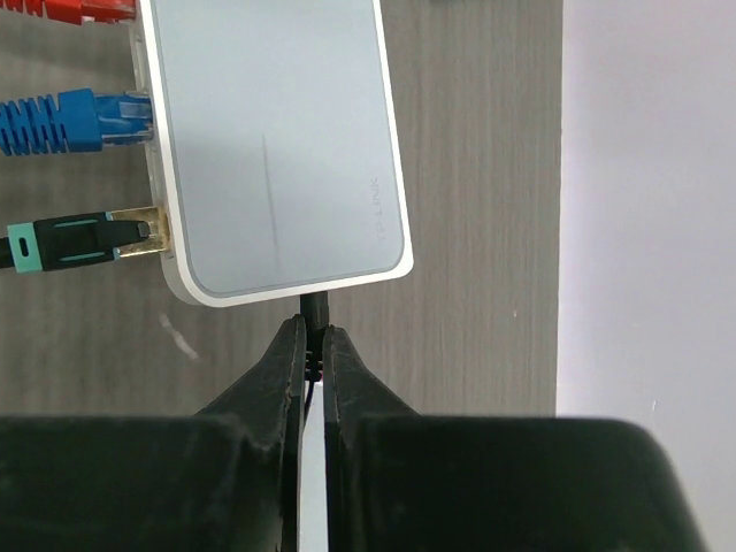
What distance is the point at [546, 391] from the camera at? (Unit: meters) 0.407
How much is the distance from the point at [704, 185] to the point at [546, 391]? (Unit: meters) 0.188
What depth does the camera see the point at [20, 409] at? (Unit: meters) 0.145
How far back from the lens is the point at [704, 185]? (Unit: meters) 0.375
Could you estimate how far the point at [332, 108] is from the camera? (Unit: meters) 0.136
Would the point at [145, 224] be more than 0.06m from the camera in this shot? Yes
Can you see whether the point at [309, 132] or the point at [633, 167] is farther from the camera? point at [633, 167]
